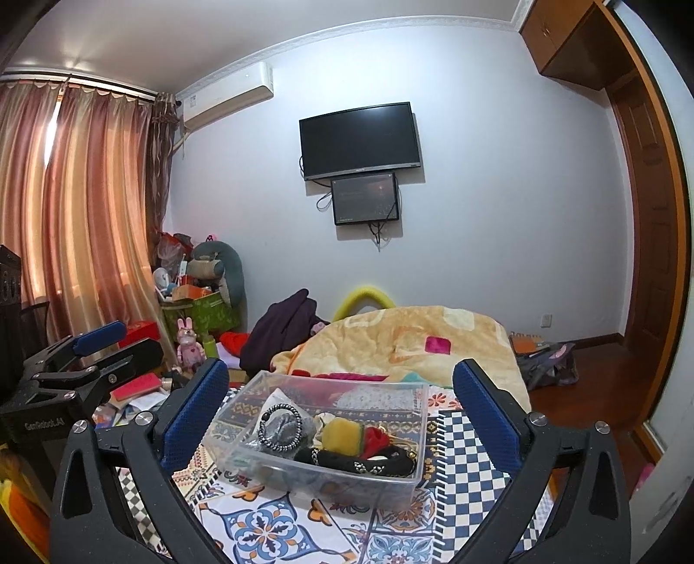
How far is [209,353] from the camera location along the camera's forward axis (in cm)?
108.0

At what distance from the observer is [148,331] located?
1016 mm

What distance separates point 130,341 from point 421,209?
1693mm

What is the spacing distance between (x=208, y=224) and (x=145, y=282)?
2.218 ft

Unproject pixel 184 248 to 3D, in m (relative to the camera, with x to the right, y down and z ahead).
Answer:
(-1.198, -0.309, 1.826)

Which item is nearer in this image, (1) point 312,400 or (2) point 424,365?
(1) point 312,400

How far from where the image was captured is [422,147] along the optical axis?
4.635ft

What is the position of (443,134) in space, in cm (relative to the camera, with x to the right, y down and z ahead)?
(63.2, -93.5, 135.6)

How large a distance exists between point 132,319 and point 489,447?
203.8cm

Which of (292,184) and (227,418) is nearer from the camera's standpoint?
(227,418)

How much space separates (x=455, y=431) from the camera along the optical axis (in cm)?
30.6

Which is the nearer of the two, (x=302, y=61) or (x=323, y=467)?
(x=323, y=467)

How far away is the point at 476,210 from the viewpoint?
1.417m

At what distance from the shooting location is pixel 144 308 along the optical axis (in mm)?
1527

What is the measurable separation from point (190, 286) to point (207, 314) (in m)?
0.221

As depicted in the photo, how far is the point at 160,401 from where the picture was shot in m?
0.737

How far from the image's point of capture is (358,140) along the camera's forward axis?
56.66 inches

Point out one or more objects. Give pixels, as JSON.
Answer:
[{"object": "patterned cloth", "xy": [269, 529]}]
